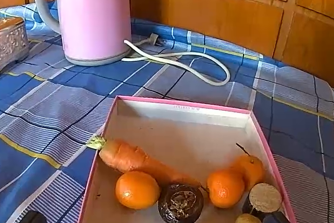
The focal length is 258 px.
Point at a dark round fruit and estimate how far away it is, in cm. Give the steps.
Position in the image: (180, 205)
Opposite edges: (159, 201), (202, 210)
Apparent size = sqrt((202 - 159)^2 + (210 - 201)^2) = 44 px
True size: about 4.0 cm
Depth = focal length * true size / apparent size = 258 * 4.0 / 44 = 23.5 cm
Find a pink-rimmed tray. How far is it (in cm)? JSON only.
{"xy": [181, 111], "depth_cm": 34.1}
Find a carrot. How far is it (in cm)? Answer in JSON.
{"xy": [131, 159], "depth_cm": 24.3}
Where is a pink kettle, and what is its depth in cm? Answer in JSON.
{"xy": [91, 4], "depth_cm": 41.2}
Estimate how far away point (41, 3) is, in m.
0.440
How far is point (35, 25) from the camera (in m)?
0.710
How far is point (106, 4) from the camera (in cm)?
42.2
